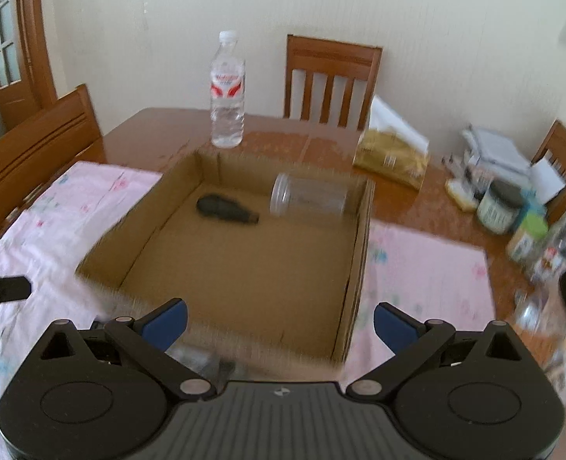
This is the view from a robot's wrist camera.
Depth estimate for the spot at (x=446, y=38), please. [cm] 83.9 cm
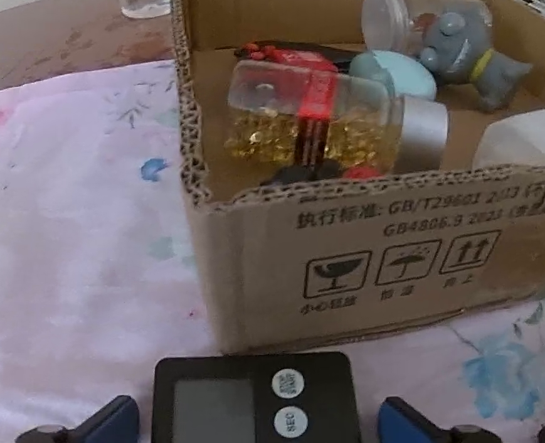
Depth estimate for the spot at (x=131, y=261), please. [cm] 19.3 cm
